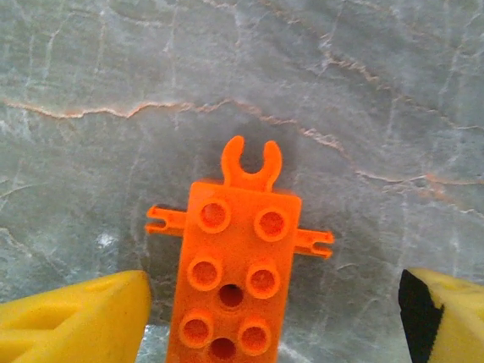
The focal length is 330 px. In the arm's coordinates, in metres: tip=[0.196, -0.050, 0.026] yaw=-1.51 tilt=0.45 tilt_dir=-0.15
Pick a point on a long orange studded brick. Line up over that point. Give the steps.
Long orange studded brick: at (233, 274)
Going straight down, the gripper lands at: (270, 287)
Error right in the image ≈ -0.011 m
Error up in the image ≈ 0.005 m
Image right, in the arm's axes = (cos(yaw), sin(yaw)) = (cos(-1.51), sin(-1.51)) = (0.061, -0.998)
Image up, in the arm's axes = (-sin(yaw), cos(yaw)) = (0.998, 0.061)
Move = error right × image right + error up × image up = -0.011 × (0.061, -0.998) + 0.005 × (0.998, 0.061) = (0.004, 0.011) m
Target = tip + move = (0.196, -0.050) + (0.004, 0.011) = (0.200, -0.039) m
Length of the move = √(0.004² + 0.011²) = 0.012 m
Already lined up (within 0.02 m)? 0.012 < 0.02, so yes
